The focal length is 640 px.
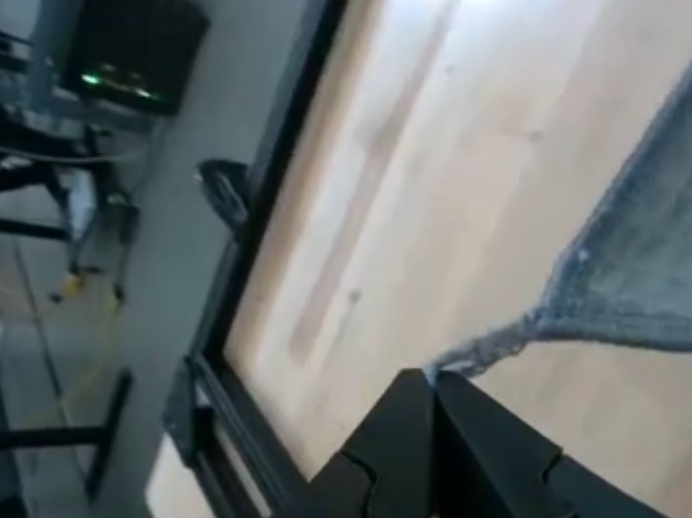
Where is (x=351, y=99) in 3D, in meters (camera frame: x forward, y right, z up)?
(0.410, 0.004, 0.100)

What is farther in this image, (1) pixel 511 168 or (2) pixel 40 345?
(2) pixel 40 345

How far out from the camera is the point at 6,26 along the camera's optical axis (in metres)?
3.011

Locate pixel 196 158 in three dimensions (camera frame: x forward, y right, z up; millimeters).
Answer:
(2738, -629, 420)

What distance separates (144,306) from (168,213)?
0.454 m

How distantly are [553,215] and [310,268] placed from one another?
0.609 feet

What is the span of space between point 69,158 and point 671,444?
3.460 metres

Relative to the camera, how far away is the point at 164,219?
2.932 metres

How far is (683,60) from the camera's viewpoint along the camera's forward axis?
0.790 ft

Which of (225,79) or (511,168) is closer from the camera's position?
(511,168)

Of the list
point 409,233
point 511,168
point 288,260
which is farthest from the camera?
point 288,260

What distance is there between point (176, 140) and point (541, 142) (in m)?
2.823

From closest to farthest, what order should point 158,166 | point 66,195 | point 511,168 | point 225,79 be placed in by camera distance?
1. point 511,168
2. point 225,79
3. point 158,166
4. point 66,195

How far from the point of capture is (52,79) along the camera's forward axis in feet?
9.248

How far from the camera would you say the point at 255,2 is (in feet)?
8.221

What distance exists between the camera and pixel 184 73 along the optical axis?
2.925 meters

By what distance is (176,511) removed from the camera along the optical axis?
0.535 metres

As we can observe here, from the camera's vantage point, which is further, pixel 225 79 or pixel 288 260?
pixel 225 79

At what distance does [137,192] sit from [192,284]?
2.878 feet

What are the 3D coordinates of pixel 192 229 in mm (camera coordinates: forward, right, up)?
(2686, -637, 120)

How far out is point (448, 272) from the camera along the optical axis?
1.059ft

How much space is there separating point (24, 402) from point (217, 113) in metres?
2.889

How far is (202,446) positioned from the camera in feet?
1.583
